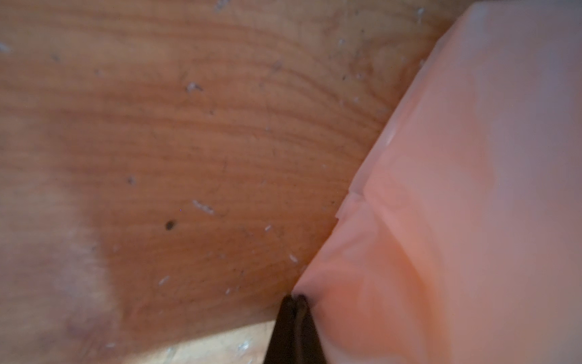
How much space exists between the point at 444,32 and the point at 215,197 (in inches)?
3.71

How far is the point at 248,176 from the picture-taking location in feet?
0.230

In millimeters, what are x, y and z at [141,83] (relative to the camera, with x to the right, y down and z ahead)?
(-35, -21, 53)

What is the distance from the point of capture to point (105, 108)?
0.052m

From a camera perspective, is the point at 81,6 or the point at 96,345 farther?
the point at 96,345

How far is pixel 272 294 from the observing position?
91 millimetres

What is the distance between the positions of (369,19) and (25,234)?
10.4 centimetres

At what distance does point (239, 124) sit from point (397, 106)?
5.8cm

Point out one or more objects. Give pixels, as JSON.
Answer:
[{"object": "bag film", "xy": [472, 194]}]

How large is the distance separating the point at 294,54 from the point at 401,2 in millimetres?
39

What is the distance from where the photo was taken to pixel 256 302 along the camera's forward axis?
0.089 m

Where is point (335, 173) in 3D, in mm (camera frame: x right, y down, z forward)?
(16, -3, 82)

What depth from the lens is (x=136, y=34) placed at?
0.049 metres

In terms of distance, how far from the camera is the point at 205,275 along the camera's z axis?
0.076m

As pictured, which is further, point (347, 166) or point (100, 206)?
point (347, 166)

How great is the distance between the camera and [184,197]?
0.065 m

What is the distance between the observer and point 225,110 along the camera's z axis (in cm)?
6.1
